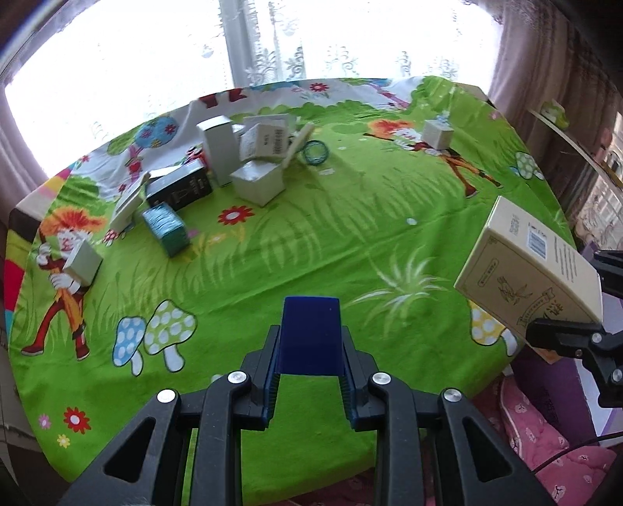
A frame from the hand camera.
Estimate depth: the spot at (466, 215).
23.6cm

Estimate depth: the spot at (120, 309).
19.1cm

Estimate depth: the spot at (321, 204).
25.2cm

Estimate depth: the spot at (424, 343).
16.2cm

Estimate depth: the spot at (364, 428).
6.5cm

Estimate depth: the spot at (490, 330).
15.9cm

